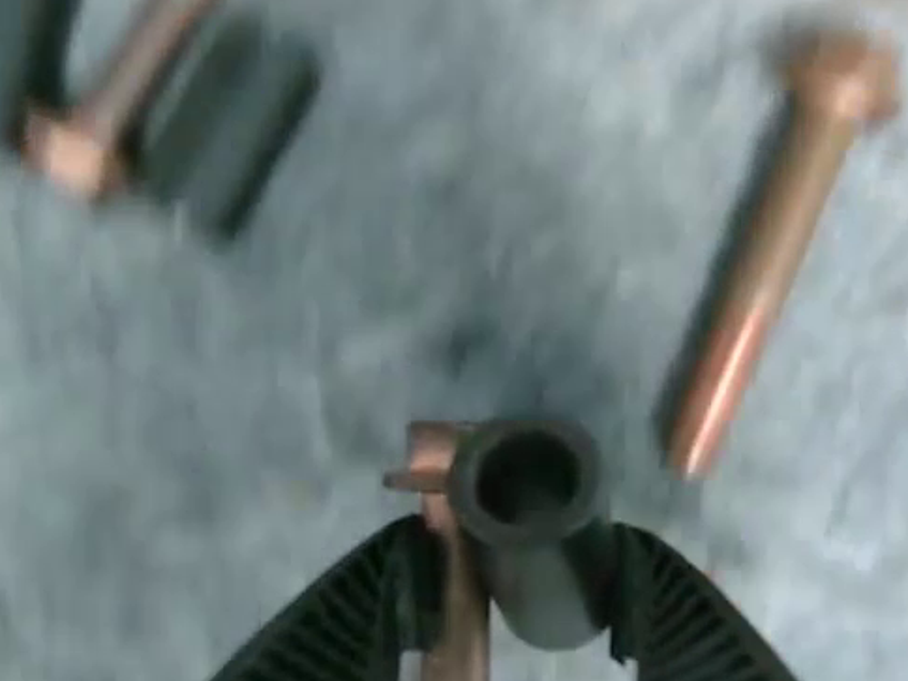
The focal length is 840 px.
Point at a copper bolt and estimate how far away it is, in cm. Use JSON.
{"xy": [841, 75], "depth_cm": 13.2}
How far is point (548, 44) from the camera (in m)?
0.146
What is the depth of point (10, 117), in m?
0.136
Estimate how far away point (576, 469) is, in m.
0.097
